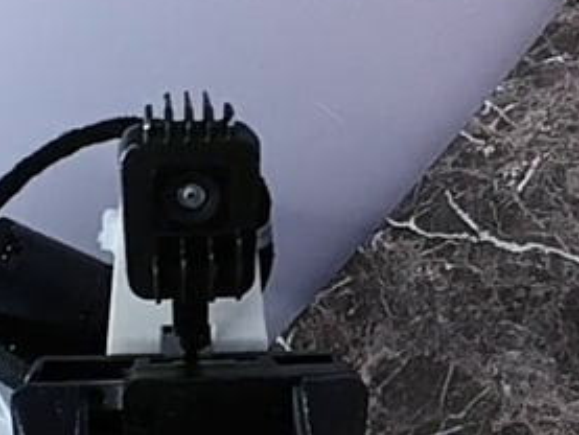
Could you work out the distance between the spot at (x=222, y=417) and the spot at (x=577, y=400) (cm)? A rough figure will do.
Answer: 31cm
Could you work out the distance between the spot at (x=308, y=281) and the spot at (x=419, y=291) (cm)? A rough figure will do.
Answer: 17cm
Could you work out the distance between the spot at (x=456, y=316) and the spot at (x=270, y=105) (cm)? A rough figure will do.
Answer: 28cm
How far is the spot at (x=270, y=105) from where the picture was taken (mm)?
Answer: 704mm
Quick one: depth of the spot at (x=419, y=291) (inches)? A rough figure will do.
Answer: 24in
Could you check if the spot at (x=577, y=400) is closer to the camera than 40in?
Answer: yes
